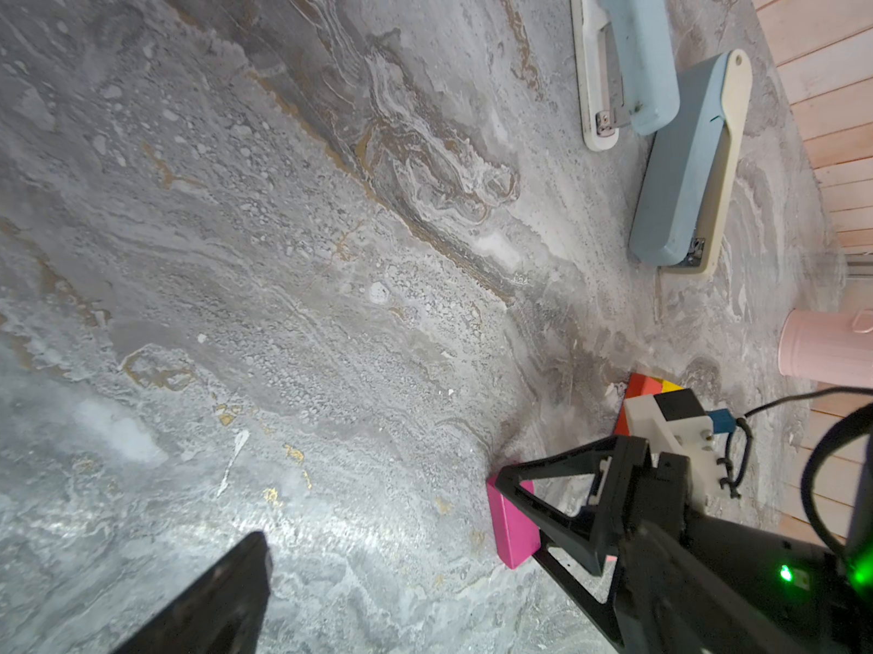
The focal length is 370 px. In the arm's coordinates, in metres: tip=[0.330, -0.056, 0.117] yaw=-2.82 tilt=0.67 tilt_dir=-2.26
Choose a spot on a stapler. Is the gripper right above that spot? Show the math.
Stapler: pixel (622, 32)
Where the gripper would land: (335, 421)
Error right in the image ≈ 0.154 m
Error up in the image ≈ 0.190 m
Image right, in the arm's axes = (cos(yaw), sin(yaw)) = (cos(-2.82), sin(-2.82)) = (-0.949, -0.316)
Image up, in the arm's axes = (-sin(yaw), cos(yaw)) = (0.316, -0.949)
Move = error right × image right + error up × image up = 0.154 × (-0.949, -0.316) + 0.190 × (0.316, -0.949) = (-0.086, -0.229) m
Target = tip + move = (0.330, -0.056) + (-0.086, -0.229) = (0.244, -0.285) m
Distance to move = √((-0.086)² + (-0.229)²) = 0.245 m
Lined up (within 0.02 m)? 0.245 ≥ 0.02, so no
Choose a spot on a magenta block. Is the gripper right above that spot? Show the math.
Magenta block: pixel (516, 534)
Where the gripper would land: (335, 421)
Error right in the image ≈ 0.107 m
Error up in the image ≈ -0.088 m
Image right, in the arm's axes = (cos(yaw), sin(yaw)) = (cos(-2.82), sin(-2.82)) = (-0.949, -0.316)
Image up, in the arm's axes = (-sin(yaw), cos(yaw)) = (0.316, -0.949)
Move = error right × image right + error up × image up = 0.107 × (-0.949, -0.316) + (-0.088) × (0.316, -0.949) = (-0.129, 0.050) m
Target = tip + move = (0.330, -0.056) + (-0.129, 0.050) = (0.201, -0.006) m
Distance to move = √((-0.129)² + 0.050²) = 0.138 m
Lined up (within 0.02 m)? 0.138 ≥ 0.02, so no
